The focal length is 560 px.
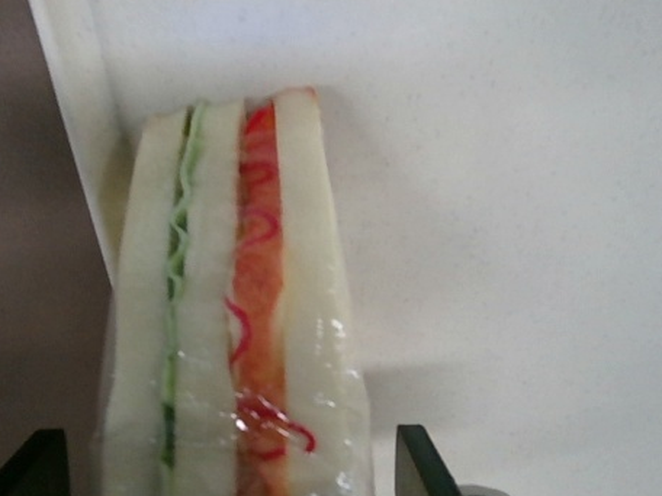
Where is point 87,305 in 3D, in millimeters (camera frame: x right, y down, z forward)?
(-77, 18, 175)

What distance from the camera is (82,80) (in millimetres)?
145

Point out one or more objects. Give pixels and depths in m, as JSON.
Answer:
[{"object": "sandwich", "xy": [231, 376], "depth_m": 0.106}]

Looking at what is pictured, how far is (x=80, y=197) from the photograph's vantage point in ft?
0.532

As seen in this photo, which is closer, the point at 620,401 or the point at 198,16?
the point at 198,16

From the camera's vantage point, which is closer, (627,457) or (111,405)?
(111,405)

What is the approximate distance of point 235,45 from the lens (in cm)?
14.7

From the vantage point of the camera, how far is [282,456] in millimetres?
101

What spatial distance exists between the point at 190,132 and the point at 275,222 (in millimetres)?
38

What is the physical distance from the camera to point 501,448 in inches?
7.81

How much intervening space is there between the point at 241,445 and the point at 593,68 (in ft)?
0.433

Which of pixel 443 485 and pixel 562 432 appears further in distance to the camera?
pixel 562 432

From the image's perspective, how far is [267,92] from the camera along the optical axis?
0.497 feet

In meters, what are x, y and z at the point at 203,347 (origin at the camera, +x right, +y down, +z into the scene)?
(-0.025, 0.019, 0.109)

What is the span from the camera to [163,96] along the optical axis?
0.150 meters

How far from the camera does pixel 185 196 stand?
0.128m

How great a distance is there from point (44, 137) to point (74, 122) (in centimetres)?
1.7

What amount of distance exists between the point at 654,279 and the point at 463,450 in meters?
0.084
